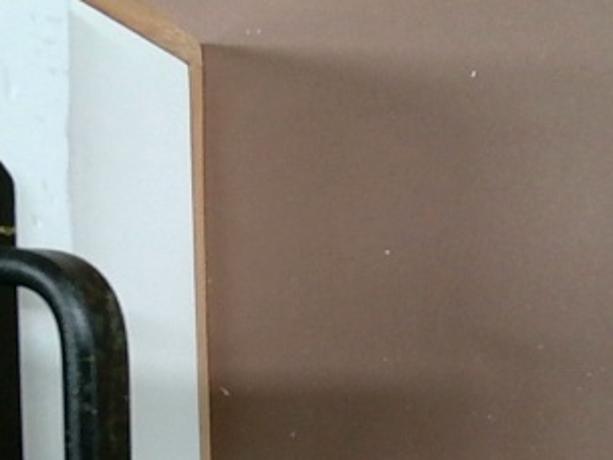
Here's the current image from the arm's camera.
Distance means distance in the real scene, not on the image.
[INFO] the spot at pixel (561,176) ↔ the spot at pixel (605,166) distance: 15 millimeters
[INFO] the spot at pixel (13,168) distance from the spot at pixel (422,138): 154 millimeters
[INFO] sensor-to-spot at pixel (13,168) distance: 175 millimeters
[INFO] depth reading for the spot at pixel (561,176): 269 millimeters
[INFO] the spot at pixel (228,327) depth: 304 millimeters
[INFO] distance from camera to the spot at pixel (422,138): 285 millimeters
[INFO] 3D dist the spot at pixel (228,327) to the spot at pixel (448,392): 88 millimeters
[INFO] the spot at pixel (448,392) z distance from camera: 275 millimeters
